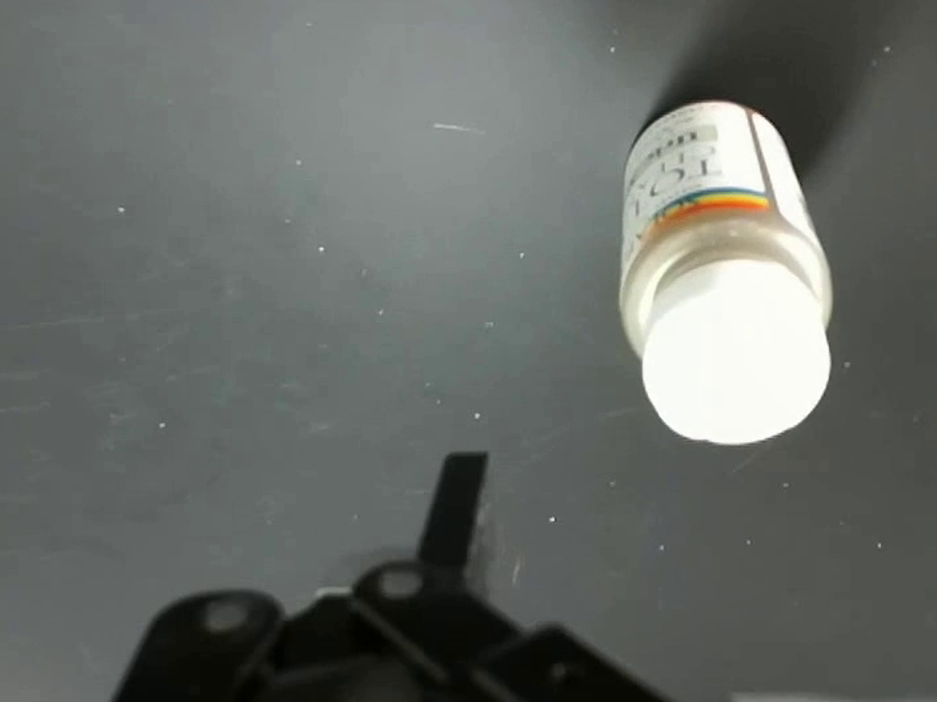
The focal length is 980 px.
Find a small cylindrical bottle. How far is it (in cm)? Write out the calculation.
Location: (724, 264)
Edge pixels: (621, 273), (829, 273)
Apparent size = 829 - 621 = 208 px
Physical size ≈ 4.8 cm
Depth = focal length * physical size / apparent size = 980 * 4.8 / 208 = 22.6 cm
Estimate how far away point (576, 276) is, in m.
0.326
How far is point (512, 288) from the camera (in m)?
0.330
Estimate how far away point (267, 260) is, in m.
0.328
